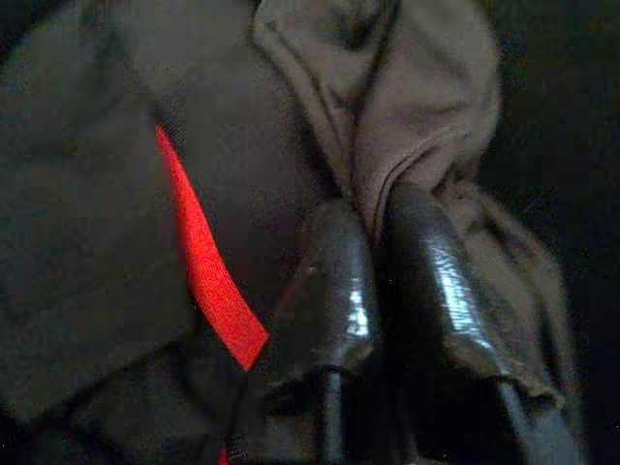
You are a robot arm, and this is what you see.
Relative to the camera, the spot at (146, 198) sits at a depth of 4 inches.
Relative to the camera, the spot at (430, 15) sits at a depth of 5 inches.
Relative to the camera, the spot at (362, 107) sits at a depth of 4 inches.
Relative to the camera, the spot at (158, 147) sits at a depth of 5 inches.
Relative to the camera, the spot at (333, 315) sits at a depth of 2 inches.
Relative to the camera, the spot at (441, 82) sits at a depth of 4 inches.
